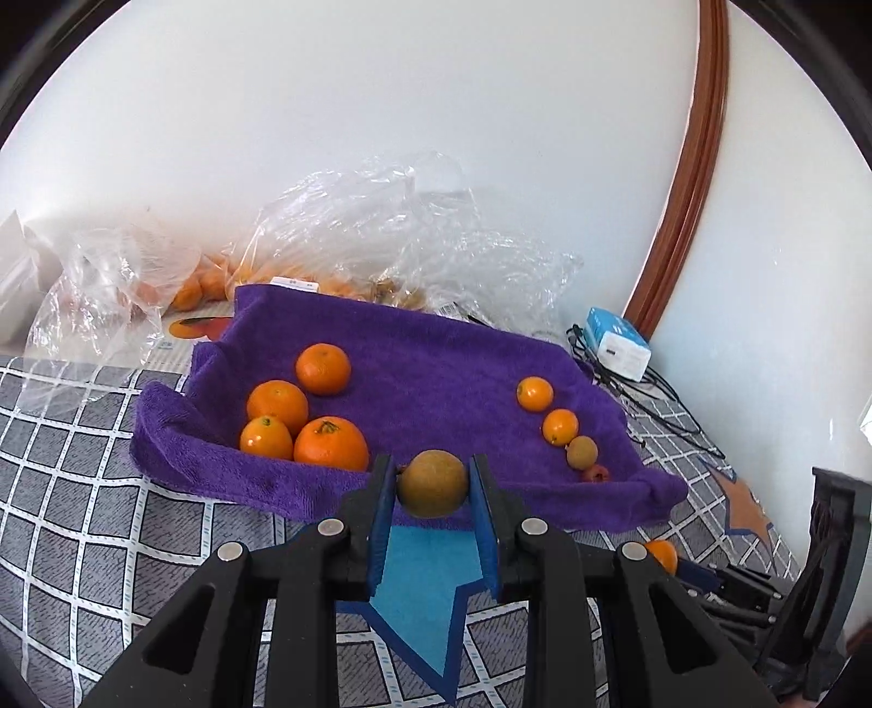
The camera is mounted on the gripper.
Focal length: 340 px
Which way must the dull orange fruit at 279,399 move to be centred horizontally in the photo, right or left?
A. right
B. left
A
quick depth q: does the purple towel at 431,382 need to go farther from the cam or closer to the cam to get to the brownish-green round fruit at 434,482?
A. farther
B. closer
B
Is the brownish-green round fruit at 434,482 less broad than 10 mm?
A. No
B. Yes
A
